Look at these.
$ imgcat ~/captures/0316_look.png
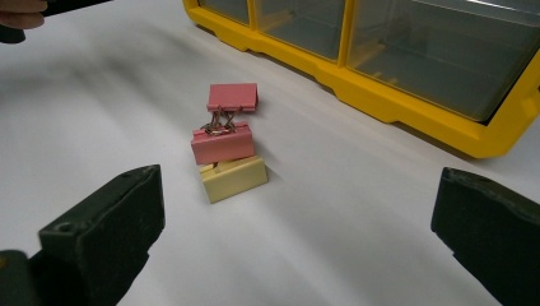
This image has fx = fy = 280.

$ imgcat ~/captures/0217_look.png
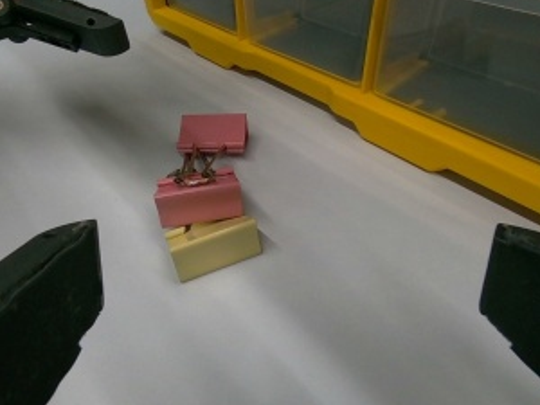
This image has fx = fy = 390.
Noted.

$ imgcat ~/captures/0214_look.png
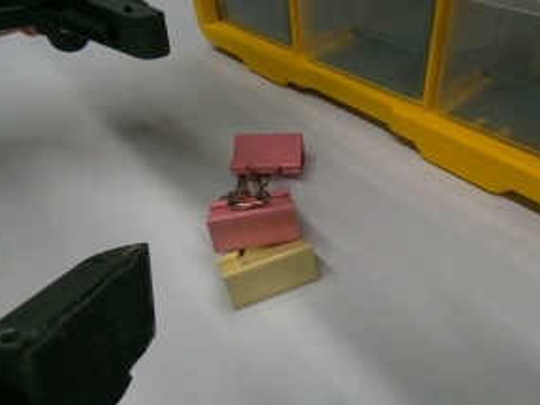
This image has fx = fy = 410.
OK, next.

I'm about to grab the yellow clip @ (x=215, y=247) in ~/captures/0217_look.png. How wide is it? 2.2 cm
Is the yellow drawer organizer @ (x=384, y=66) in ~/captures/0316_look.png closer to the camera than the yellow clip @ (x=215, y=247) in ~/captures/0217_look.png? No
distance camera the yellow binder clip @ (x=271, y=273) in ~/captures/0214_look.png 18.2 cm
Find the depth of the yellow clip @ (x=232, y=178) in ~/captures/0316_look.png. 18.0 cm
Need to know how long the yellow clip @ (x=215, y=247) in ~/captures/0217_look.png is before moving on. 4.2 cm
